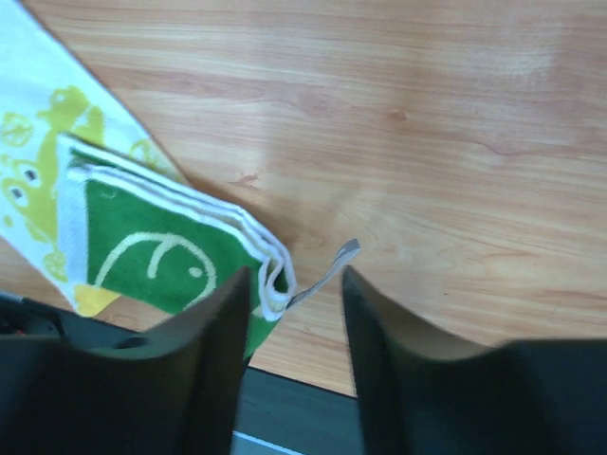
Q: distance between point (192, 163) and point (605, 254) (cm)? Digits only.
26.8
Depth estimate for point (192, 163), please. (in cm) Digits only.
26.6
how far away is point (191, 290) from the camera in this shot
(in cm) Digits only.
31.1
Which is closer: point (266, 377), point (227, 373)?
point (227, 373)
How far into the scene is point (95, 295), counting from the camera (cm)? Digits only.
38.4
If you measured straight from point (266, 377) to point (191, 290) with a ruler, what would you get (cm)? Digits only.
12.5
